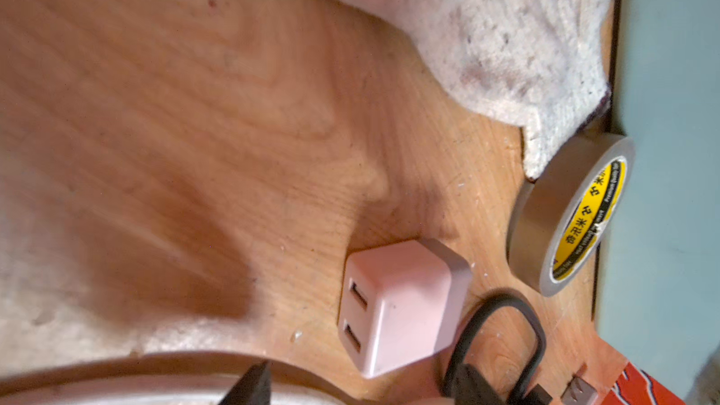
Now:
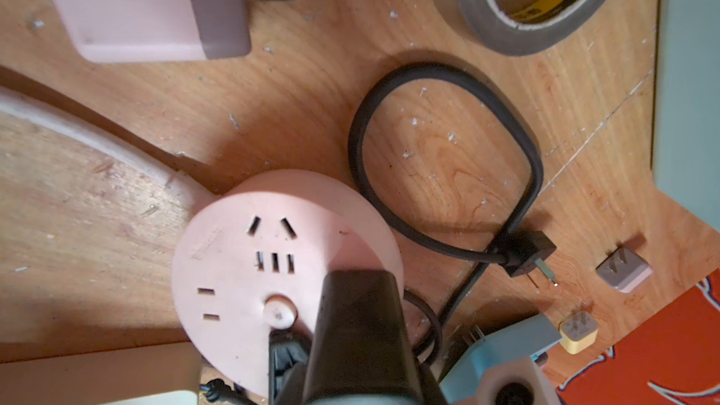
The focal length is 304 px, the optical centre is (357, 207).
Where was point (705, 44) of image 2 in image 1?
[632, 271]
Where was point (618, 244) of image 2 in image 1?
[573, 375]
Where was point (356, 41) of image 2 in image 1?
[465, 294]
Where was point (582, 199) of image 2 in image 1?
[557, 351]
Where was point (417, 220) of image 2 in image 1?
hidden
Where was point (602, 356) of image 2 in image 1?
out of view
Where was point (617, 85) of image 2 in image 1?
[578, 280]
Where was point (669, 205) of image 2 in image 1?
[598, 340]
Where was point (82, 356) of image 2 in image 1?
out of view
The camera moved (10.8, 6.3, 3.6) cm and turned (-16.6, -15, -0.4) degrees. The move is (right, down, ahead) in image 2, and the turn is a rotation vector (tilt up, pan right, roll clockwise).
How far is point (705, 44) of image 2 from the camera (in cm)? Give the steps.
In image 1: (632, 271)
Lens distortion: small, but non-square pixels can throw off triangulation
Depth by eye ≈ 15.0 cm
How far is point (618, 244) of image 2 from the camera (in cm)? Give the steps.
In image 1: (573, 375)
Lens distortion: small, but non-square pixels can throw off triangulation
Depth by eye ≈ 32.3 cm
